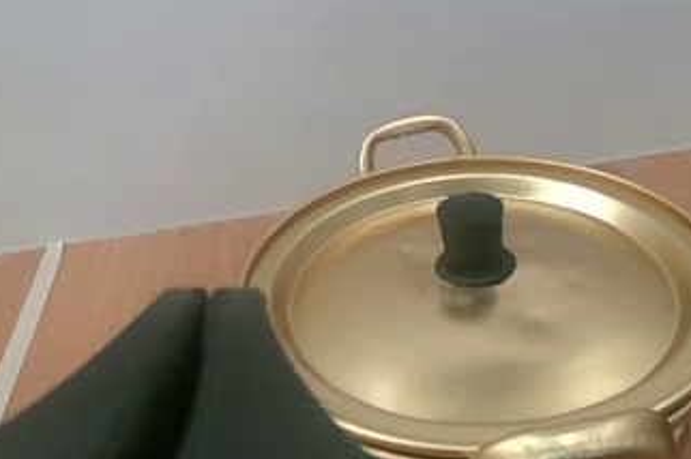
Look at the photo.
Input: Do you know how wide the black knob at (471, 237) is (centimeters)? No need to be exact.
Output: 2 centimeters
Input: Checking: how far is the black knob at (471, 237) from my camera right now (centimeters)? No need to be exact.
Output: 28 centimeters
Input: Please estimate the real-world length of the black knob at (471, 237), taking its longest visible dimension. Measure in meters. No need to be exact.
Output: 0.03 meters
